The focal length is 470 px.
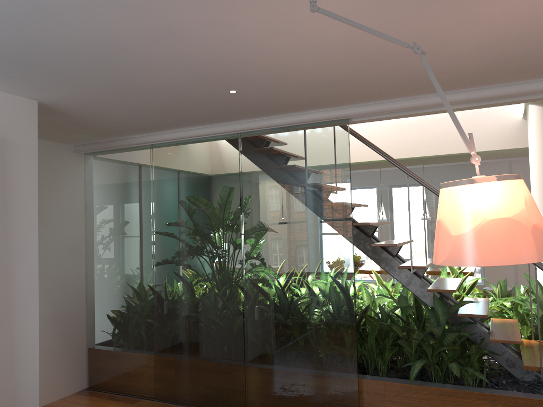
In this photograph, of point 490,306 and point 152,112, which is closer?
point 152,112

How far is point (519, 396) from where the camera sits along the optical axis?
119 inches

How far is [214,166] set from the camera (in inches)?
155

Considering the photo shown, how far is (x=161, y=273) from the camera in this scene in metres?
4.14

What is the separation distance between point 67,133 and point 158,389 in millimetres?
2346

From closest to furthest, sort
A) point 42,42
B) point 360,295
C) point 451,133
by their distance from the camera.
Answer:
point 42,42, point 360,295, point 451,133

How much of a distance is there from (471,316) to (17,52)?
317 cm

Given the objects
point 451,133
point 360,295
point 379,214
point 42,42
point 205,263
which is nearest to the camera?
point 42,42

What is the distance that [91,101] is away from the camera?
9.95ft

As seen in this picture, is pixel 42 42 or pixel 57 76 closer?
pixel 42 42

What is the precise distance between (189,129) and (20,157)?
1419mm

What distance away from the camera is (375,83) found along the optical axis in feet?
9.30

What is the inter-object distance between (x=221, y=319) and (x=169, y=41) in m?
2.43

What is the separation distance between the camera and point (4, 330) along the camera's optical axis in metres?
2.72

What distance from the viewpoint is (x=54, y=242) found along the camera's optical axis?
14.1ft

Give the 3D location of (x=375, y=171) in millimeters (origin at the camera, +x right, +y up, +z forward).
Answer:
(1288, 399, 5842)

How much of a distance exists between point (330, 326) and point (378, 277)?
208 cm

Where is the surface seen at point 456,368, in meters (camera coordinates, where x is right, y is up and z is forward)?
(1.23, -1.10, 3.13)

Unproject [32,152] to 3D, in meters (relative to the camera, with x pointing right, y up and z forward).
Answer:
(-1.49, 0.32, 2.93)

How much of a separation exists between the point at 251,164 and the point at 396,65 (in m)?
1.58

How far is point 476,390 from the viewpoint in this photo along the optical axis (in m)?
3.15

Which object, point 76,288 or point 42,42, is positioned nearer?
point 42,42

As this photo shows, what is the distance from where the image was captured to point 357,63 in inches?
96.8
